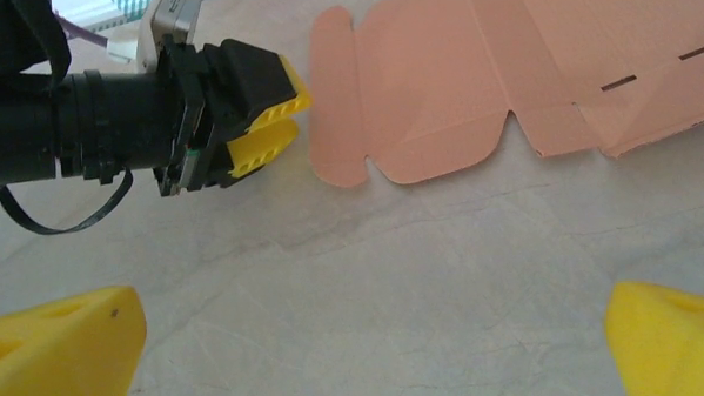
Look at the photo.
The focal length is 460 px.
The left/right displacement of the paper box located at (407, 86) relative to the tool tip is 2.9 cm right.
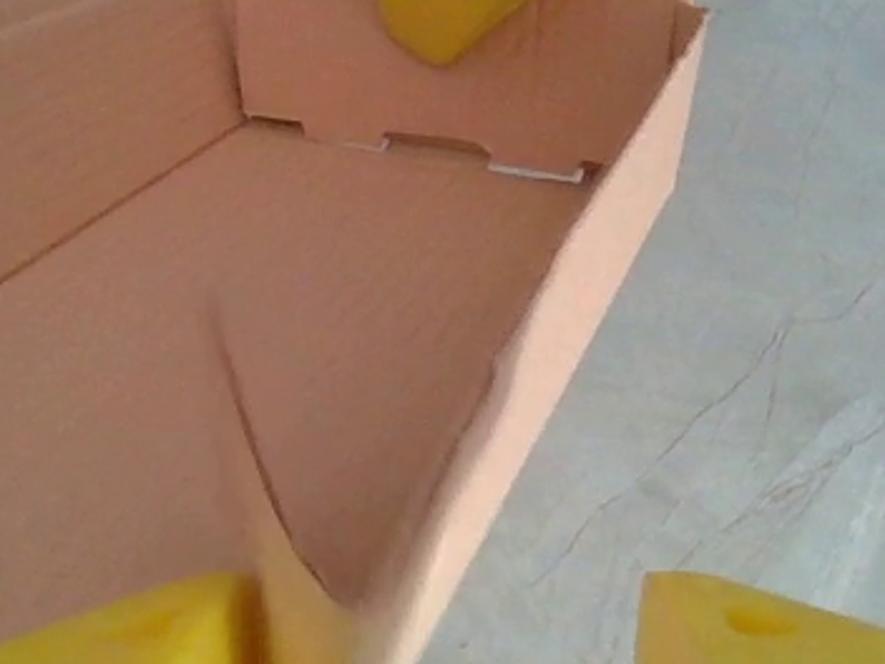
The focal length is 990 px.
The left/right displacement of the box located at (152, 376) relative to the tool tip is 4.5 cm left.
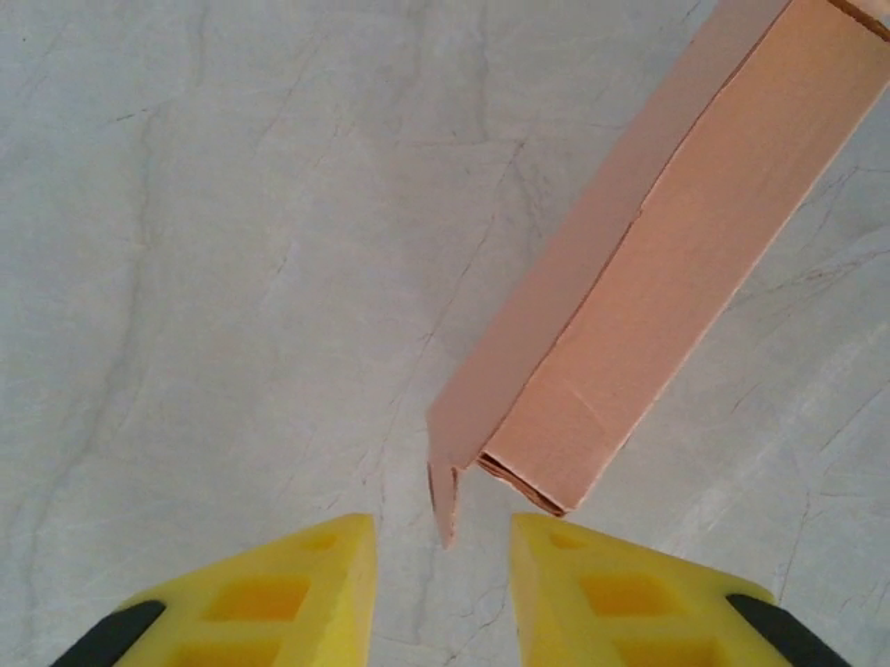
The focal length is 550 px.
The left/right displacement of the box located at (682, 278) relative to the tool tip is 6.1 cm right.
